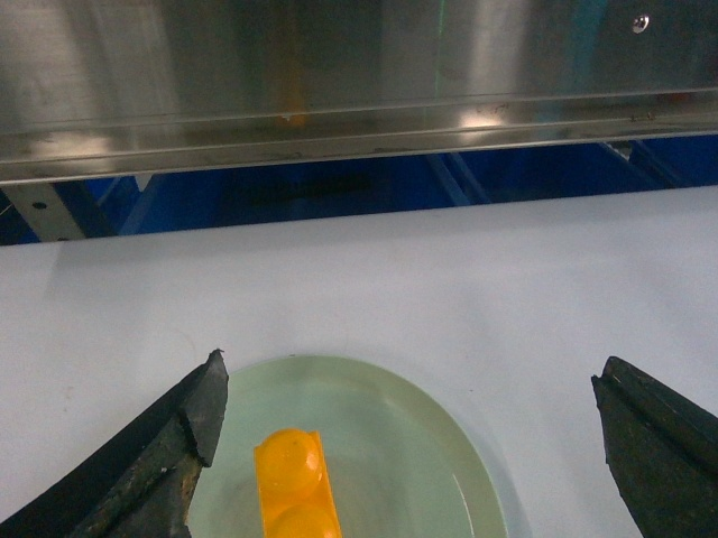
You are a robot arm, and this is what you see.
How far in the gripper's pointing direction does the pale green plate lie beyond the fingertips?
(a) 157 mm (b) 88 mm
b

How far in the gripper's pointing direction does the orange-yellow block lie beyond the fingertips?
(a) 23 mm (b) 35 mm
b

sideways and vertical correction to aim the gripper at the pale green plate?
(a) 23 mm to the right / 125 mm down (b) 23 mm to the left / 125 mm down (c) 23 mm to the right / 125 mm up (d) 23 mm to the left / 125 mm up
a

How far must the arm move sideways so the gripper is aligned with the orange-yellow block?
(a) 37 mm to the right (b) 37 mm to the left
b

